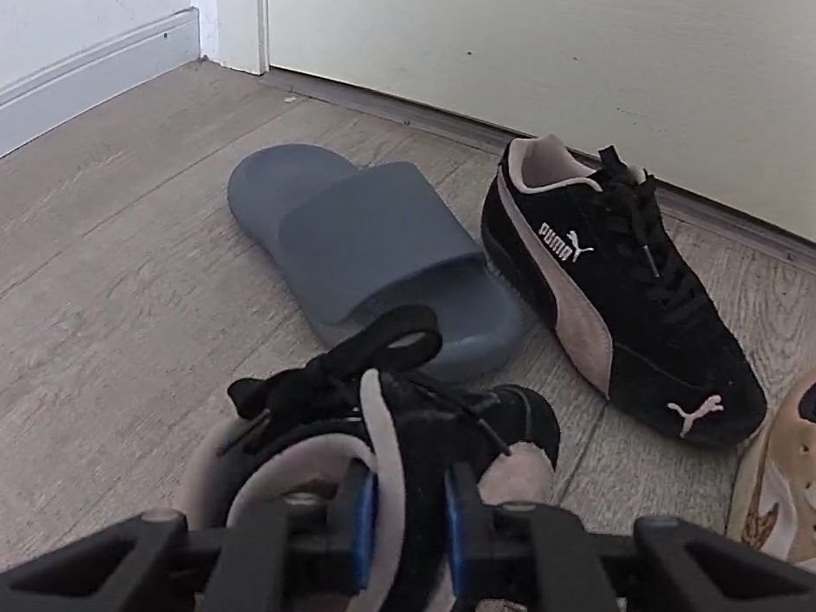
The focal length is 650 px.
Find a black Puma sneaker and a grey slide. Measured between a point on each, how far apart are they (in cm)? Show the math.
Black Puma sneaker: at (578, 239), depth ≈ 38.3 cm
Grey slide: at (360, 244), depth ≈ 37.6 cm
Offset in the image plane ≈ 13.0 cm
Depth offset = 38.3 − 37.6 = 0.7 cm
Distance = √(offset in the image plane² + depth offset²) = √(13.0² + 0.7²) = 13.0 cm
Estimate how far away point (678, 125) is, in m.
0.512
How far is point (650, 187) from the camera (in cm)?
38.8
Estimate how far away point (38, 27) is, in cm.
53.9
